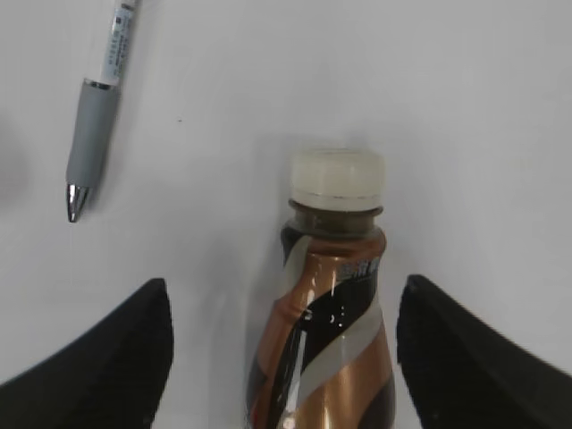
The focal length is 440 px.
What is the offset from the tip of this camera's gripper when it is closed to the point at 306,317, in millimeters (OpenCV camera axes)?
(7, 15, 27)

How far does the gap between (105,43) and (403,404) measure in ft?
0.66

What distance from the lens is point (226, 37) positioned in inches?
6.65

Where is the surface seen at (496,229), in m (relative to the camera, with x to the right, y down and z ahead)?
(0.091, 0.014, 0.192)

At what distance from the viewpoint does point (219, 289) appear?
0.19 m

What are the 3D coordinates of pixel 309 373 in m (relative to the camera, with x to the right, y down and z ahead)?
(0.007, 0.059, 0.147)

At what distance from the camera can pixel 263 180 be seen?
182 mm

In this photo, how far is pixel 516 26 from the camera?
0.572ft

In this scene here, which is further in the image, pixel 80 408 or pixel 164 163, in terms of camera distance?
pixel 164 163

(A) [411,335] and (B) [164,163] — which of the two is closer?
(A) [411,335]

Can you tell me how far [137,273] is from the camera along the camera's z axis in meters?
0.19

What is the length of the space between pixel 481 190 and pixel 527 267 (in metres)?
0.04

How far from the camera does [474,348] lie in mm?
82

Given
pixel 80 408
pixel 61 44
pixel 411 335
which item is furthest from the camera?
pixel 61 44

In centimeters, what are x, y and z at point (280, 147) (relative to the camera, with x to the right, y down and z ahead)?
(-0.3, -2.1, 17.9)

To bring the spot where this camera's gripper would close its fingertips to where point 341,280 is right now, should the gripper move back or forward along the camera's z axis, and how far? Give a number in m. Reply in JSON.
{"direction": "forward", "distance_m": 0.025}

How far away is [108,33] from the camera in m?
0.16

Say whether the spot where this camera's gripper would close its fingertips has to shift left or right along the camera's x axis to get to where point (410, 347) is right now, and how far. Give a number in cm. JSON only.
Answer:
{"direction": "right", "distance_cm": 3.1}

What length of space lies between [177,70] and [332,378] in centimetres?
12.6

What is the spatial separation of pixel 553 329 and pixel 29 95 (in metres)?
0.25

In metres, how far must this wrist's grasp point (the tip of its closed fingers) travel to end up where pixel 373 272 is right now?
0.04

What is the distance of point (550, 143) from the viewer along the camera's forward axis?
7.29 inches

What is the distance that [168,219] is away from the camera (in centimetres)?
18.4

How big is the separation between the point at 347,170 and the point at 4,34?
13.7cm

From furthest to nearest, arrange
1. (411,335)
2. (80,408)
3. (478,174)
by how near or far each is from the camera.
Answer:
(478,174)
(411,335)
(80,408)

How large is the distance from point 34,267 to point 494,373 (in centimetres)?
18.0

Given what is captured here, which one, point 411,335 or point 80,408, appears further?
point 411,335
